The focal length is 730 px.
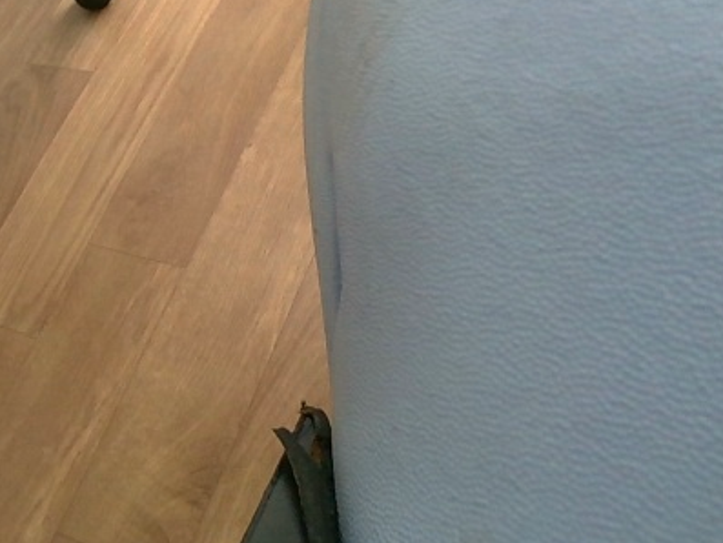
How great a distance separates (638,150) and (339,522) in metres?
0.044

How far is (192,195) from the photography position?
67.4 centimetres

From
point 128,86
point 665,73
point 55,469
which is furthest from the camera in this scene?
point 128,86

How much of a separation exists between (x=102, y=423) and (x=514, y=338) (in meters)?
0.581

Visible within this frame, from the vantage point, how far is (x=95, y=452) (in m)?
0.574

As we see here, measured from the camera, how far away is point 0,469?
58.3 centimetres

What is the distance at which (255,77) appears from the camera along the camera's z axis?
2.385 feet

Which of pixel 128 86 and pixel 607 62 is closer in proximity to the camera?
pixel 607 62

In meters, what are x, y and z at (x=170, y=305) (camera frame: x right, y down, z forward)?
(-0.168, 0.030, 0.624)

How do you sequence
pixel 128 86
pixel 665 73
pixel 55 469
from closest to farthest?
pixel 665 73, pixel 55 469, pixel 128 86

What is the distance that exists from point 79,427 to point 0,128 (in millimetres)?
382

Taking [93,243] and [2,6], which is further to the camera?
[2,6]

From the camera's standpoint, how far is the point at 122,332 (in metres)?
0.621

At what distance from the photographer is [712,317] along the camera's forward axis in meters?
0.060

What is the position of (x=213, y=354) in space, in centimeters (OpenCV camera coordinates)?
(-12.3, 6.9, 59.5)

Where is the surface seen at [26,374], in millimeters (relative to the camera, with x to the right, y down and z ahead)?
(-301, 93, 621)

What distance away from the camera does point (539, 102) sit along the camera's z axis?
0.065 metres

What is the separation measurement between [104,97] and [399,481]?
773mm

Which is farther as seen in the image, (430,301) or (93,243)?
(93,243)

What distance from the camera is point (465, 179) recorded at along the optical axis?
6.7cm

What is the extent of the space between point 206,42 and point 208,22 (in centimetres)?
3.0

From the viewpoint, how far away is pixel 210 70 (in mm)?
746

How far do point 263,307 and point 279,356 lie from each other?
4.7 cm
